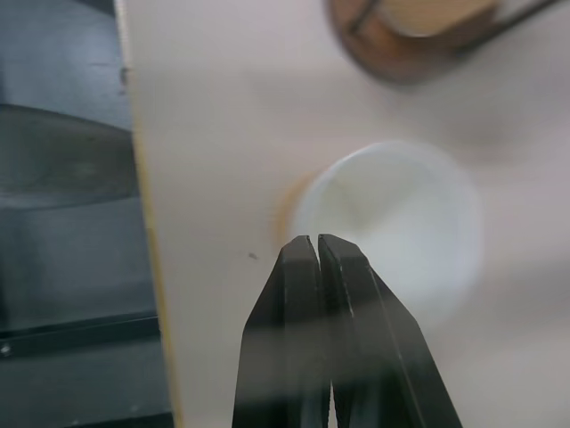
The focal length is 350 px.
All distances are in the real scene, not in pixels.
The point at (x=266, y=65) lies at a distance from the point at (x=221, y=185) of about 0.076 metres.
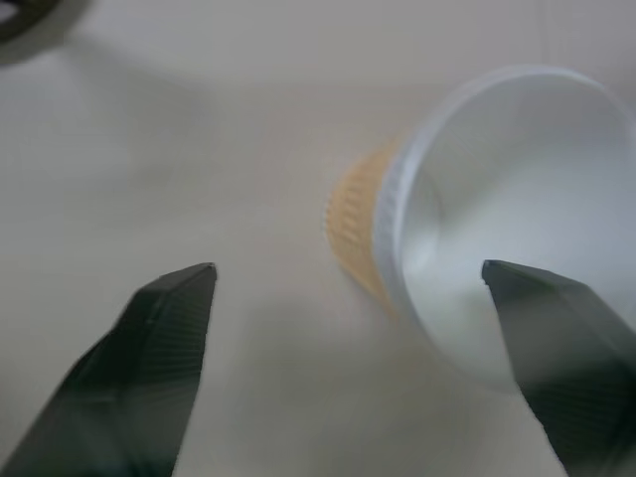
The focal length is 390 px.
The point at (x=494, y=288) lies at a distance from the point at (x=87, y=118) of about 0.145 metres.
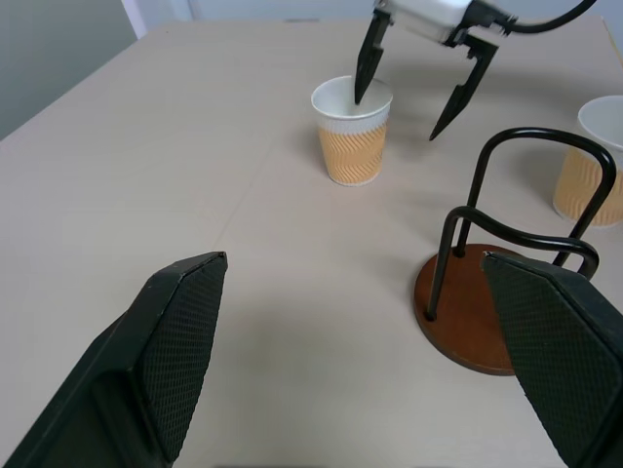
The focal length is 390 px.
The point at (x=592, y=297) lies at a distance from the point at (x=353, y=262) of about 0.254 metres.
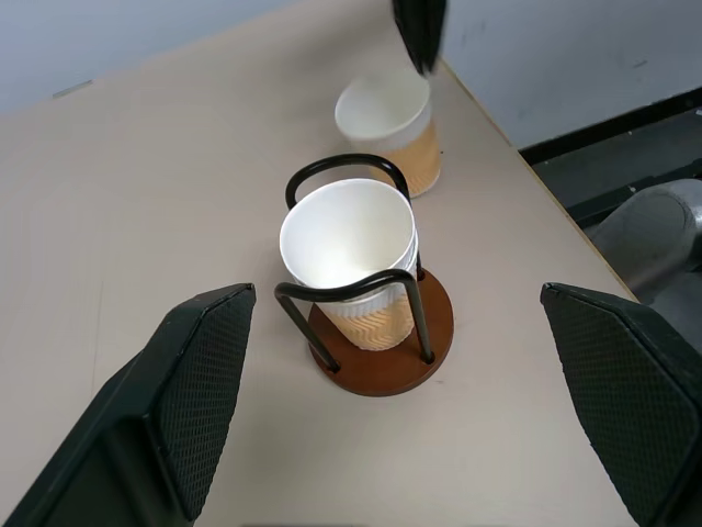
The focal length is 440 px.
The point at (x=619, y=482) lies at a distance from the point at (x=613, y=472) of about 0.002 metres.
